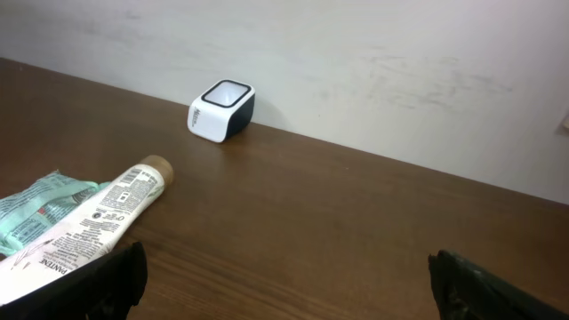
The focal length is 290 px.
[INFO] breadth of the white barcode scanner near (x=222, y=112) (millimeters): 118
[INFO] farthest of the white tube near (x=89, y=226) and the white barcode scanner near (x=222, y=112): white barcode scanner
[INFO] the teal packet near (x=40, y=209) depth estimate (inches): 10.7
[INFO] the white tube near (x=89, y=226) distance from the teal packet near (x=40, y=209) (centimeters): 4.7
